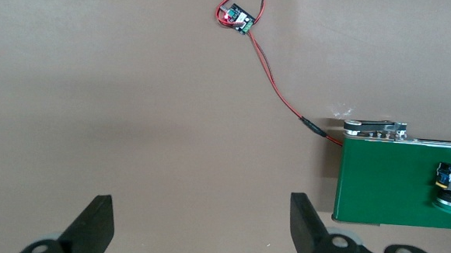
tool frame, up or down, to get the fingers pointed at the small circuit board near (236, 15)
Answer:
up
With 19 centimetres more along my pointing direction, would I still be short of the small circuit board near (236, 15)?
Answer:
yes
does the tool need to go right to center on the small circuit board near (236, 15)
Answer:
yes
